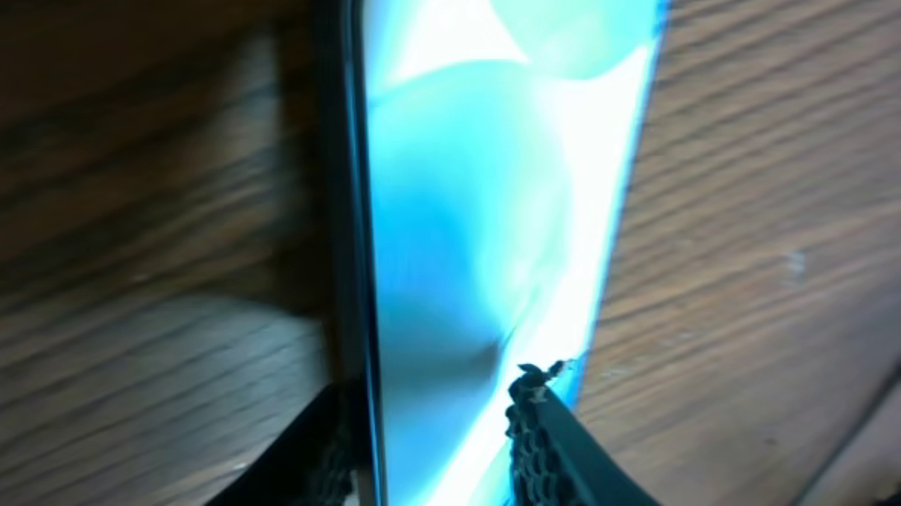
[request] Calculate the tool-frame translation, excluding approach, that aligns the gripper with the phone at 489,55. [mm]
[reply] Right 13 millimeters, up 63 millimeters
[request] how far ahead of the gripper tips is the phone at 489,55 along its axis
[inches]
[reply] 0.8 inches
